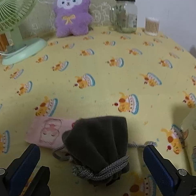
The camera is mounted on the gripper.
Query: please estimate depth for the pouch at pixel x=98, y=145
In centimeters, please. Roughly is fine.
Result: 8 centimeters.
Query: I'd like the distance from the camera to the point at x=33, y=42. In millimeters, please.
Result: 350 millimeters.
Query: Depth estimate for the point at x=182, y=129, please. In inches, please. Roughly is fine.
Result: 5 inches.
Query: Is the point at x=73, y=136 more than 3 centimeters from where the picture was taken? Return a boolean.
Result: True
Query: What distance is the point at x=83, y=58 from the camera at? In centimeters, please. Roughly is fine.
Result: 27 centimeters.
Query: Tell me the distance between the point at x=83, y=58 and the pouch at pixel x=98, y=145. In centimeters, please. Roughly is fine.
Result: 22 centimeters.
